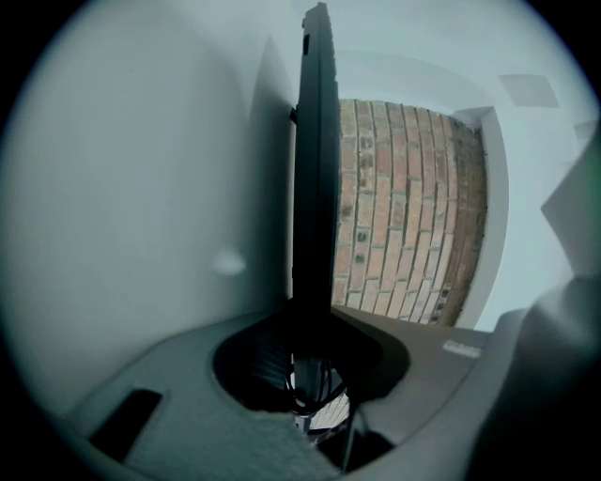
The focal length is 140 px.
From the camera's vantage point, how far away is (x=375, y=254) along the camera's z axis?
0.495 meters

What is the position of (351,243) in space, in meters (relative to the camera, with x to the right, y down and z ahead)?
(0.178, 0.015, 0.506)

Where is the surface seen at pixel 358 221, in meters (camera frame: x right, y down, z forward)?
(0.196, -0.066, 0.485)

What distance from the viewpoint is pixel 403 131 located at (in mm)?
384

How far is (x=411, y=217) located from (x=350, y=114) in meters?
0.446

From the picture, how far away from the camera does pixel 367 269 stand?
511 millimetres

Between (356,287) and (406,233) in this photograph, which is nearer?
(406,233)

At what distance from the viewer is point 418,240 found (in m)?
0.451

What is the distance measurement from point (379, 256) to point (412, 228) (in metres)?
0.162

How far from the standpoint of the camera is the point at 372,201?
1.516ft

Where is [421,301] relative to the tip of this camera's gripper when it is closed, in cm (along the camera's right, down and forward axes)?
(50.9, 21.7, 37.8)

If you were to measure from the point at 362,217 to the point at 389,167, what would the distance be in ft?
0.676

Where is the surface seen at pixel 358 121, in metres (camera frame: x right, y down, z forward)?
(0.201, -0.434, 0.411)

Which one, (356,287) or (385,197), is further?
(356,287)

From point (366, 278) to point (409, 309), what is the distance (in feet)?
0.901

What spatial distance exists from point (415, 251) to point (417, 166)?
31.8 centimetres

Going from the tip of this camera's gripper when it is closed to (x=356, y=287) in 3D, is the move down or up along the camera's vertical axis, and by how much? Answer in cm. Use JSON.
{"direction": "down", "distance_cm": 14.1}

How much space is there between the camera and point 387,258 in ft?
1.603

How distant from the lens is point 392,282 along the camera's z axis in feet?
1.644

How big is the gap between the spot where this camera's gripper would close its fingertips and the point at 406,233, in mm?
515

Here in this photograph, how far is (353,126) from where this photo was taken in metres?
0.419

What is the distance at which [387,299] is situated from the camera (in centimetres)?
51.7

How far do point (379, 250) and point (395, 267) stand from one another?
0.100m
